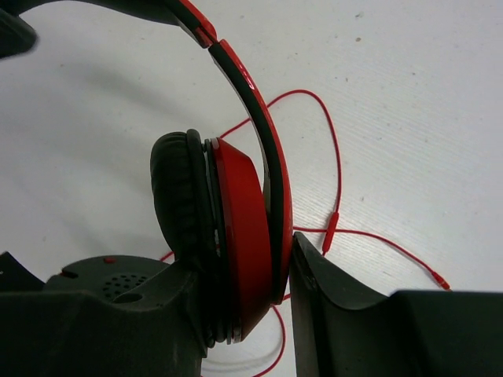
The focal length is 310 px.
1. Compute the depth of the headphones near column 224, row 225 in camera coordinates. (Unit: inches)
4.1 inches
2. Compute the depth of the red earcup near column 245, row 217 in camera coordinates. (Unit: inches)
4.1 inches
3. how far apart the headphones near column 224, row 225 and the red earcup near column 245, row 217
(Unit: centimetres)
0.8 centimetres
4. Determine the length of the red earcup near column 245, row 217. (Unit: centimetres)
6.6 centimetres
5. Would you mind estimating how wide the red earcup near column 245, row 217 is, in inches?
0.6 inches
